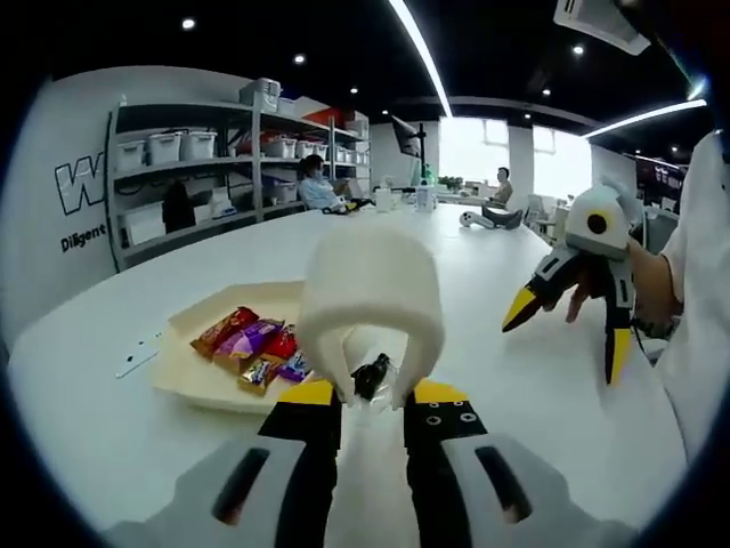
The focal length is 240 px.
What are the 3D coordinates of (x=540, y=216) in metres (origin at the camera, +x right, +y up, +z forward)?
(3.622, 1.233, 4.115)

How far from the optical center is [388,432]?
13.7 centimetres

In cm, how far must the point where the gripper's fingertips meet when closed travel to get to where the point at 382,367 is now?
6.7

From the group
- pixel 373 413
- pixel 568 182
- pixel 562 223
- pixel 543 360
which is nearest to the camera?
pixel 373 413

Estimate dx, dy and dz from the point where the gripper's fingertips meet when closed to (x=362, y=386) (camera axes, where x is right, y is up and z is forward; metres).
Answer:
(-0.004, -0.033, 0.041)

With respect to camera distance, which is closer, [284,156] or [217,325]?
[217,325]

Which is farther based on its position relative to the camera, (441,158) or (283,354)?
(441,158)

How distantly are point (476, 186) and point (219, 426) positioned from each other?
387.9cm

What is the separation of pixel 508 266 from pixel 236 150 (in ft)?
8.843

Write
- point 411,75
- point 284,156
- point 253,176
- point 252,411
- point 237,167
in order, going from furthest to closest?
point 411,75 → point 284,156 → point 237,167 → point 253,176 → point 252,411

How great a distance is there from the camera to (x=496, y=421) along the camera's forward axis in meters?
0.132

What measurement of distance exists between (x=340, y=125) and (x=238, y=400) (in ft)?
16.055

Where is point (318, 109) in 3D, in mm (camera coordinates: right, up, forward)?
(-926, 2953, 3514)

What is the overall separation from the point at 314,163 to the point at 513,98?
13.921ft

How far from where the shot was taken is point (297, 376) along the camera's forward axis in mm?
168

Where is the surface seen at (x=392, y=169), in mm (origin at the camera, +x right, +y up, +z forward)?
(503, 2345, 5046)

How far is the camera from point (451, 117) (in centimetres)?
447.4

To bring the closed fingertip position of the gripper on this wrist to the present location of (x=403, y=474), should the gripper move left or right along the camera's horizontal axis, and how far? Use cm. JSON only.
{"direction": "right", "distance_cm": 2.2}

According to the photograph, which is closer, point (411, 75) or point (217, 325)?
point (217, 325)

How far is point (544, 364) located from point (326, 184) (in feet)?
7.571

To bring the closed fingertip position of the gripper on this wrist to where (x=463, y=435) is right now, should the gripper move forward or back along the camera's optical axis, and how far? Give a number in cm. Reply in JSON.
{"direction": "back", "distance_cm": 6.6}

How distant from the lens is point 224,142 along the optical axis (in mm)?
2043

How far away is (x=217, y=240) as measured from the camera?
73.8 cm

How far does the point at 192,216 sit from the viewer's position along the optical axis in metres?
1.805

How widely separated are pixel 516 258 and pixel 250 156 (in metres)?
2.341

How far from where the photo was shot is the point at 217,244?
67.3 cm

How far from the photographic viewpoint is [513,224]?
0.785 metres
